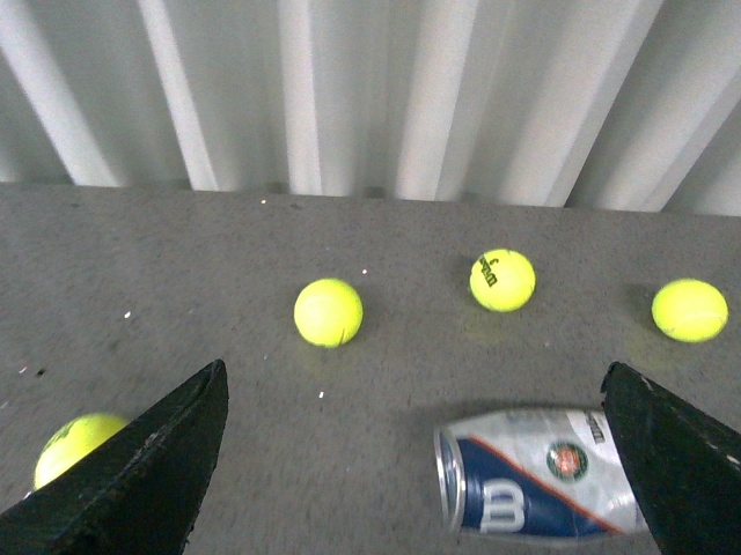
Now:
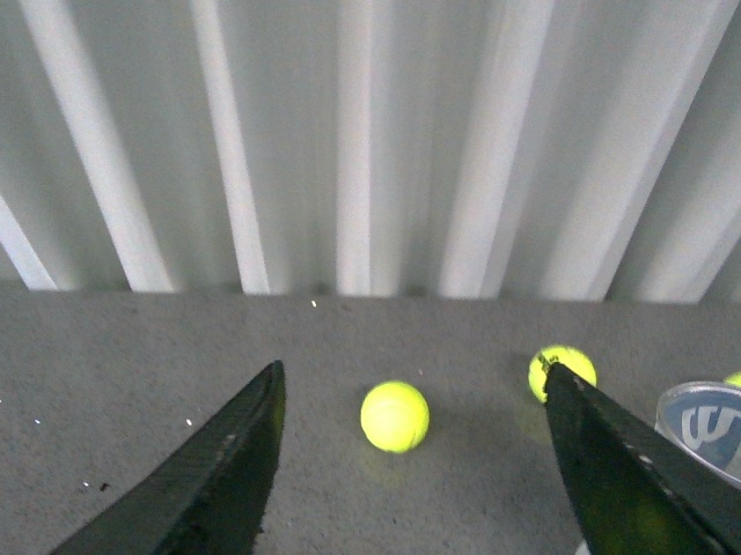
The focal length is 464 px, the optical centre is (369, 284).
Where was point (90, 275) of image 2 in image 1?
[28, 167]
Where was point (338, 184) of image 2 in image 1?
[280, 69]
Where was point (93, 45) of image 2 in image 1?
out of view
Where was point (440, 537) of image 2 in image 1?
[363, 423]
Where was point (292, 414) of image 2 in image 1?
[231, 309]
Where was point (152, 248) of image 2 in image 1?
[88, 137]
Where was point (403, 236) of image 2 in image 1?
[354, 131]
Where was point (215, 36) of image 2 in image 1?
out of view
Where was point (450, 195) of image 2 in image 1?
[403, 86]
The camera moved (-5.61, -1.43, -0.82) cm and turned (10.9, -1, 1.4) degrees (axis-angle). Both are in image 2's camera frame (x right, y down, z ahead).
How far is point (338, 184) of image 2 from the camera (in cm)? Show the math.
Same point in image 1: (280, 69)
Lens distortion: small
Without the rotation = (280, 69) rotated by (-10.9, 1, -1.4) degrees = (290, 171)
Parallax in x = 290 - 338 = -48 px
Pixels from centre = 290 - 369 = -79 px
Depth = (focal length * move right - pixels from centre * move ahead) / parallax = (464 * (-5.61) - (-79) * (-0.82)) / (-48) = (-2603.04 - 64.78) / (-48) = -2667.82 / (-48) = 55.6 cm
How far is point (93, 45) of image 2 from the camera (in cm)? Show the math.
Same point in image 1: out of view, so can't triangulate
Depth by eye ~ 45.6 cm
